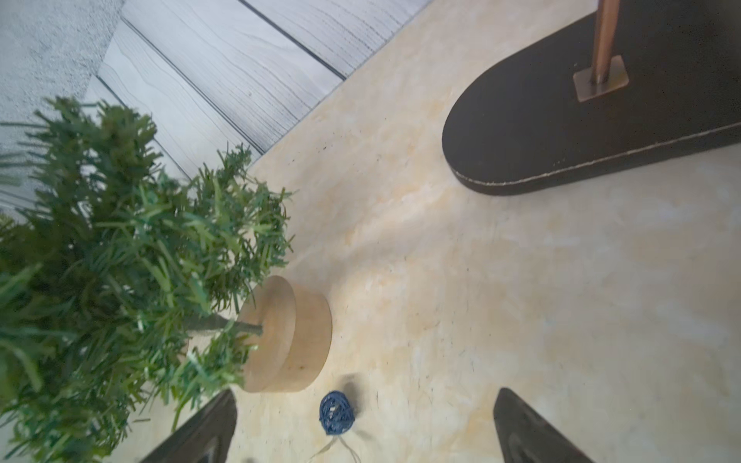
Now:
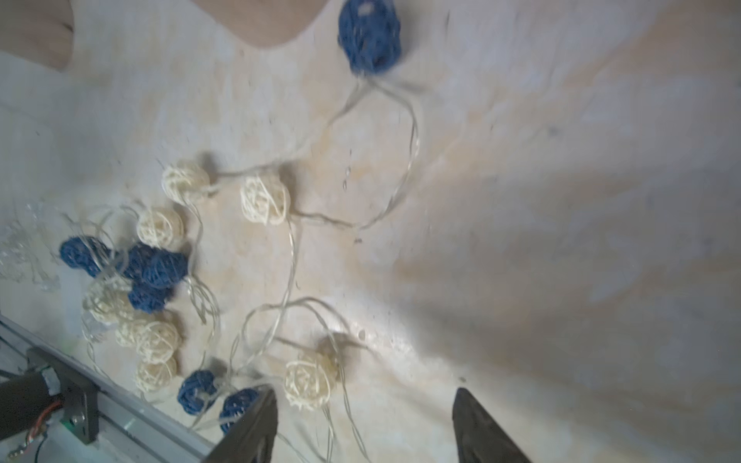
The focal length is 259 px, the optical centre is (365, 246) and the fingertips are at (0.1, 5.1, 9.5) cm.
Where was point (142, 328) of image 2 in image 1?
out of view
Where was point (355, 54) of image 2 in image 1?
[328, 429]
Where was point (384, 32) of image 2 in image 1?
[343, 420]
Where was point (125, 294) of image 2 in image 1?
out of view
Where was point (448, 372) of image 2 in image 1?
out of view
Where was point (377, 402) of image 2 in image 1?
out of view
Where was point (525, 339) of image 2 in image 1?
out of view
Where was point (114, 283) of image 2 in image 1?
out of view
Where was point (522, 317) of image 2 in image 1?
out of view
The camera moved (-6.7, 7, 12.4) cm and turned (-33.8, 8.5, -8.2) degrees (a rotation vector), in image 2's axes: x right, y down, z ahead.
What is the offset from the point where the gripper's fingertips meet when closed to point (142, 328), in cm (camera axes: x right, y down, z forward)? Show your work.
In image 1: out of view, so can't triangulate
Depth by eye ~ 22.2 cm
Right of the camera ~ -19.2 cm
Down from the camera ~ 6.5 cm
From the fingertips = (right, down, depth) - fingertips = (-19.2, 6.5, 22.2) - (0.1, 5.1, 9.5) = (-19.3, 1.4, 12.7) cm
Between the fingers? no
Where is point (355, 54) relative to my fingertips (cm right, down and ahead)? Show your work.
In image 1: (328, 429)
Lens distortion: small, but non-square pixels can throw off triangulation
Depth by eye ~ 11.5 cm
Right of the camera ~ -0.5 cm
Down from the camera ~ -7.9 cm
From the fingertips = (right, down, depth) - fingertips = (-0.5, -7.9, 11.5) - (0.1, 5.1, 9.5) = (-0.6, -13.0, 2.0) cm
Between the fingers? no
